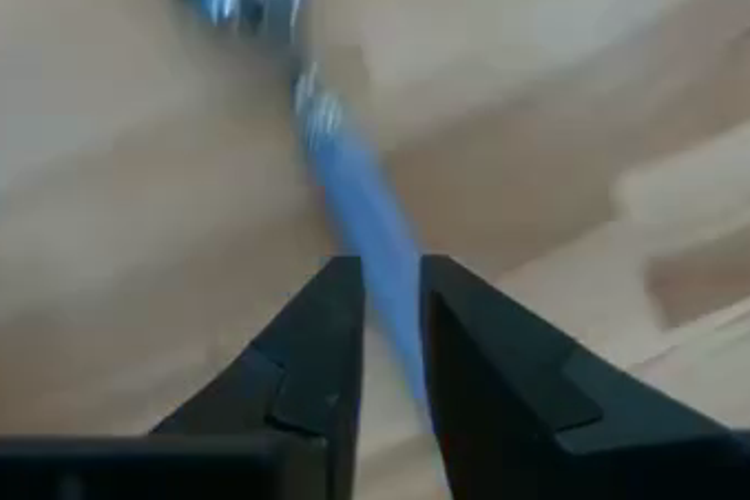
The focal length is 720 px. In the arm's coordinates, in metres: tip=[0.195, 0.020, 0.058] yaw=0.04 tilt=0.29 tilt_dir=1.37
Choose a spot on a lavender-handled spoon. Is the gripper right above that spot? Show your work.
Lavender-handled spoon: pixel (279, 25)
Where the gripper would land: (349, 221)
Offset right in the image ≈ -0.017 m
Offset up in the image ≈ 0.049 m
Image right, in the arm's axes = (cos(yaw), sin(yaw)) = (cos(0.04), sin(0.04)) = (0.999, 0.040)
Image up, in the arm's axes = (-sin(yaw), cos(yaw)) = (-0.040, 0.999)
Move = offset right * image right + offset up * image up = -0.017 * (0.999, 0.040) + 0.049 * (-0.040, 0.999) = (-0.019, 0.048) m
New position = tip + move = (0.195, 0.020) + (-0.019, 0.048) = (0.176, 0.068) m
Distance to move = sqrt((-0.019)^2 + 0.048^2) = 0.052 m
Lined up (within 0.02 m)? 0.052 >= 0.02, so no
